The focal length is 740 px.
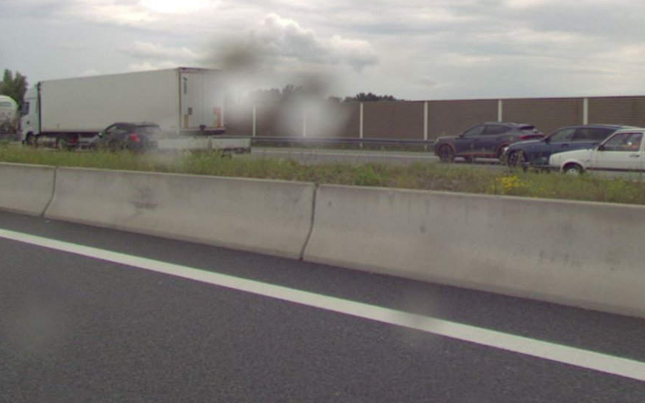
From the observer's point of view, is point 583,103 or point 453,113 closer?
point 583,103

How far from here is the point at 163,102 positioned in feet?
112

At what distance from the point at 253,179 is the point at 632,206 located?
525cm

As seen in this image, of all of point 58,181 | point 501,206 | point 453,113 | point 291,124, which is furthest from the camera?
point 291,124

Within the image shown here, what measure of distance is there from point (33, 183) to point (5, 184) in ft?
3.58

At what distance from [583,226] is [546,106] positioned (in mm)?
34913

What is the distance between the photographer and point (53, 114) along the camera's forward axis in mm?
41681

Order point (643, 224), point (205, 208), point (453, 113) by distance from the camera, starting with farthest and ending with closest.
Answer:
1. point (453, 113)
2. point (205, 208)
3. point (643, 224)

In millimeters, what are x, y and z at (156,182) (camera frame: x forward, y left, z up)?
(10208, 2229, 264)

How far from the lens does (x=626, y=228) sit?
18.6ft

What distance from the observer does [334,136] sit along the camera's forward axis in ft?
161

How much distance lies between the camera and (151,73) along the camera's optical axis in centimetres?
3466

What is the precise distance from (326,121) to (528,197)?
43101mm

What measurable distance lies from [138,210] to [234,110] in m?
24.0

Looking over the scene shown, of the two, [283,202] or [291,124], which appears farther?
[291,124]

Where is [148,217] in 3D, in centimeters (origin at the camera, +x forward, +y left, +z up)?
(1018, 232, -19)

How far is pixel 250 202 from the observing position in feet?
29.0

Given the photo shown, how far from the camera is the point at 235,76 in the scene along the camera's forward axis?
34.2 m

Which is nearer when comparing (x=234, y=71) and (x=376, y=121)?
(x=234, y=71)

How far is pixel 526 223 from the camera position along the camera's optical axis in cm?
623

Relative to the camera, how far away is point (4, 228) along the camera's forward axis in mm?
11562

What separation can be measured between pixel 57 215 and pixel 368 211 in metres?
6.33

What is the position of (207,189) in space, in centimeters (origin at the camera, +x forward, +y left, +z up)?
(945, 143, 16)
